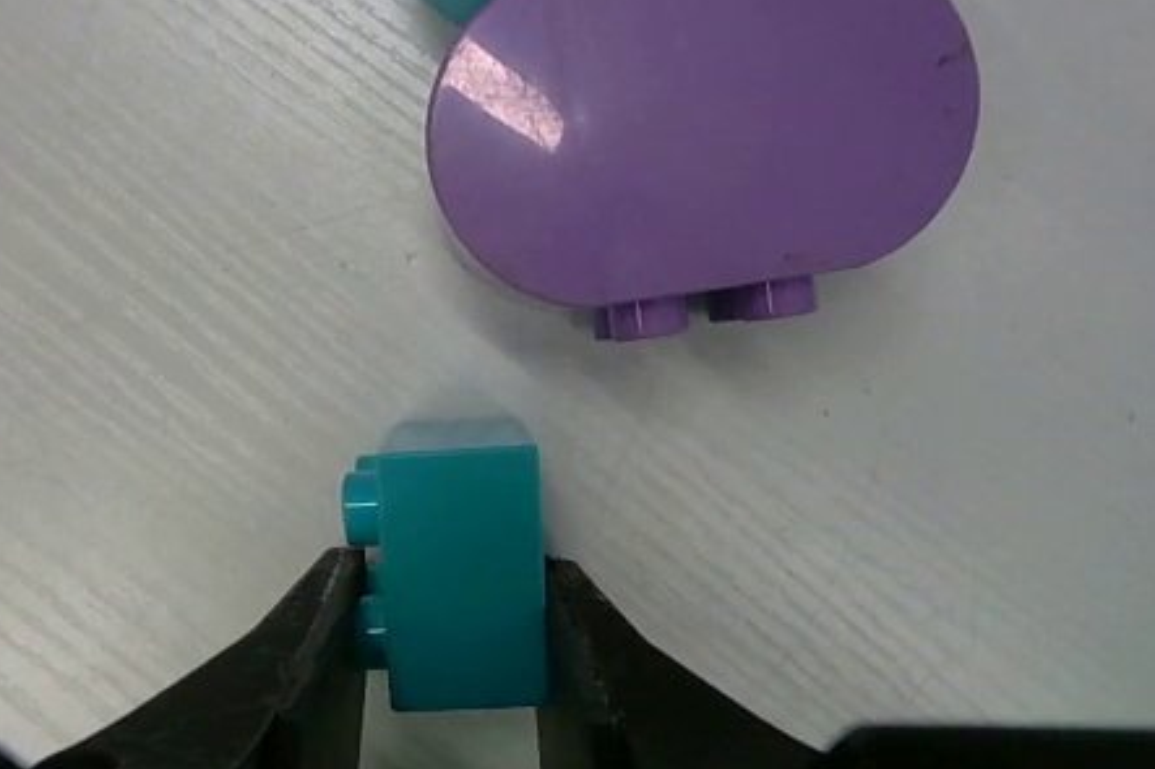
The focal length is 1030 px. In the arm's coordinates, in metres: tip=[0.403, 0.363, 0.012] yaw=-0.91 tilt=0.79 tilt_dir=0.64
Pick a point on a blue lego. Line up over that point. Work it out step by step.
Blue lego: at (444, 504)
Spot straight below the gripper: (450, 577)
Gap right in the picture ≈ -0.001 m
Gap up in the picture ≈ 0.013 m
Picture right, in the arm's axes = (cos(yaw), sin(yaw)) = (cos(-0.91), sin(-0.91)) = (0.614, -0.790)
Picture up, in the arm's axes = (-sin(yaw), cos(yaw)) = (0.790, 0.614)
Move = gap right × picture right + gap up × picture up = -0.001 × (0.614, -0.790) + 0.013 × (0.790, 0.614) = (0.010, 0.009) m
Goal = tip + move = (0.403, 0.363) + (0.010, 0.009) = (0.413, 0.372) m
Length of the move = √(0.010² + 0.009²) = 0.013 m
Already lined up (within 0.02 m)? 0.013 < 0.02, so yes
